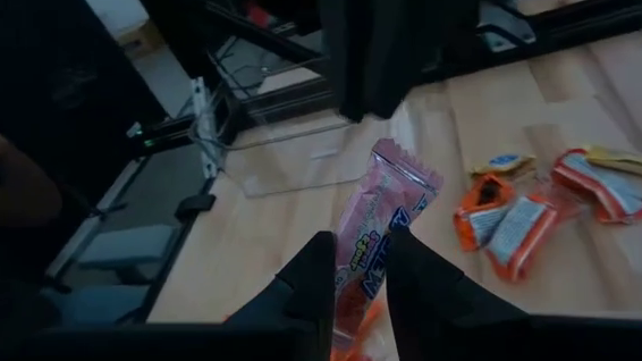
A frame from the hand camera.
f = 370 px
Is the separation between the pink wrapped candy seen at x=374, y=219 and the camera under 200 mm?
yes
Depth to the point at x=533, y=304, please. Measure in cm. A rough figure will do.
26 cm
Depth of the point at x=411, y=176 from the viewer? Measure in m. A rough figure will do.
0.11 m
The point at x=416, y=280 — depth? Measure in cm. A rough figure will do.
7 cm
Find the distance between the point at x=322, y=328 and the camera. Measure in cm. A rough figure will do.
7 cm
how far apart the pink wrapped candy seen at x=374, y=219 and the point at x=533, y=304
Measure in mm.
215 mm
